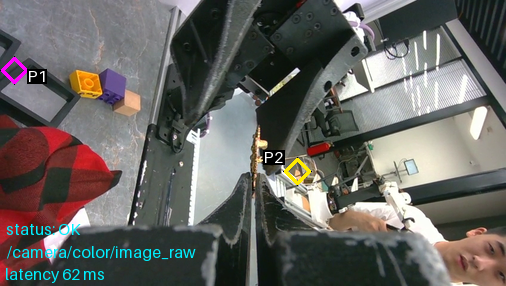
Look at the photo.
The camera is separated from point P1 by 299 millimeters.
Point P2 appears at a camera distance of 2602 millimeters.
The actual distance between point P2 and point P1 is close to 2432 millimeters.
